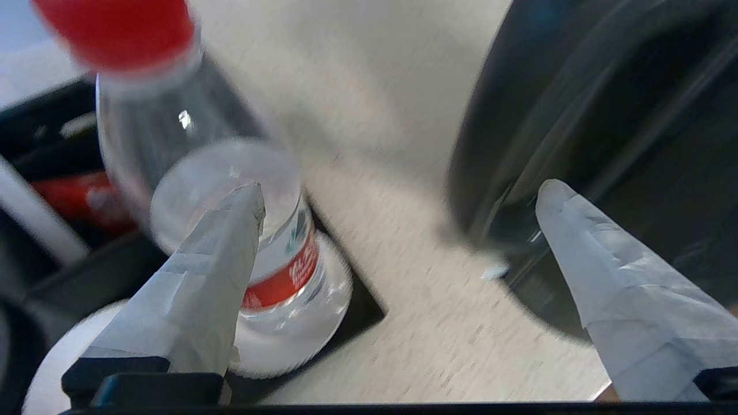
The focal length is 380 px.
Depth of the spot at (701, 175) from the viewer? Roughly is fine.

130 mm

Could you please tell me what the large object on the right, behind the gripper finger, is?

It is a glossy, dark object with a curved surface, though I can't be sure exactly what it is.

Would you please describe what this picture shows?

Two gripper fingers wrapped in whitish tape reach over a pale surface, with a clear, red-capped bottle on the left and a glossy black object on the right.

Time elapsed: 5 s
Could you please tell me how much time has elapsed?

5 seconds

what is distance of the point near (605, 104) to the camera
Roughly is fine.

142 mm

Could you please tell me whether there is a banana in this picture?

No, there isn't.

